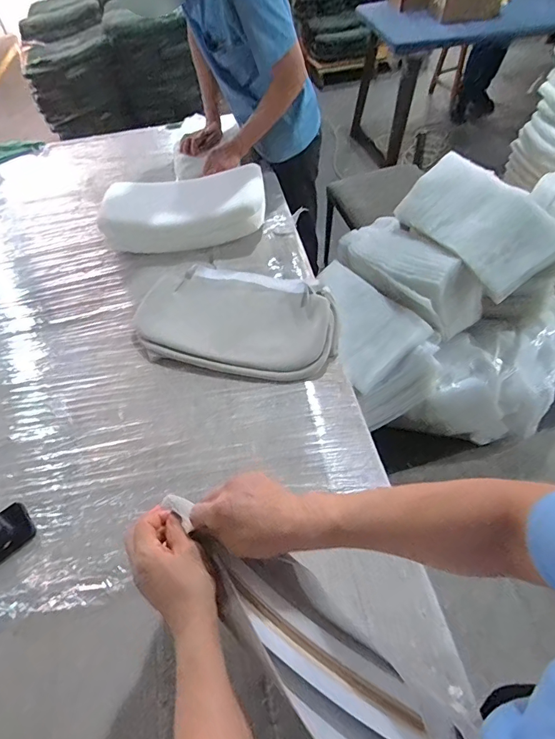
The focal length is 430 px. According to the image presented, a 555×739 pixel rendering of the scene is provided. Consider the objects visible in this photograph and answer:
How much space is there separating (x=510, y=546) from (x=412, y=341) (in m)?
1.02

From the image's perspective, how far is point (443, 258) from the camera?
1309 mm

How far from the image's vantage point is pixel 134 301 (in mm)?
1062

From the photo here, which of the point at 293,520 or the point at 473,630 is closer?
the point at 293,520

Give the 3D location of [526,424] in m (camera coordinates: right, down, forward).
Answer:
(0.874, 0.195, 1.482)

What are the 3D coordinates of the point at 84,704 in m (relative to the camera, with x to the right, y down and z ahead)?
(-0.263, 0.460, 0.577)

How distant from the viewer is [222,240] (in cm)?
116.4

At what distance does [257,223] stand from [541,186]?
0.84m

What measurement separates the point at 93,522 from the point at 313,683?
1.583 ft

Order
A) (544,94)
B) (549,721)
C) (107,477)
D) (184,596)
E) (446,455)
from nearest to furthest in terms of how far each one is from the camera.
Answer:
(549,721), (184,596), (107,477), (446,455), (544,94)

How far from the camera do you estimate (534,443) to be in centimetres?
150.0

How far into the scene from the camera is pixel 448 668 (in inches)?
22.58

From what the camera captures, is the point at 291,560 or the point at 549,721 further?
the point at 291,560

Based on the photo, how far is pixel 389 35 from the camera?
230.5 cm

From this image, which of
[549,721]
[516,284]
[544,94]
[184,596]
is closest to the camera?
[549,721]

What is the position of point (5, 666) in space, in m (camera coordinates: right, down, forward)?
(-0.390, 0.428, 0.608)

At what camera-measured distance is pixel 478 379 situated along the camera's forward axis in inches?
53.09

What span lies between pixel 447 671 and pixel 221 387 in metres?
0.60

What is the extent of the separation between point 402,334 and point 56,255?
3.518ft

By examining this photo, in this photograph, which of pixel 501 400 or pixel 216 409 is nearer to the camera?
pixel 216 409

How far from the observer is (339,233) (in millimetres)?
2034

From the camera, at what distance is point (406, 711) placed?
1.257ft

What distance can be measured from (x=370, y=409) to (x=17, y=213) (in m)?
1.33
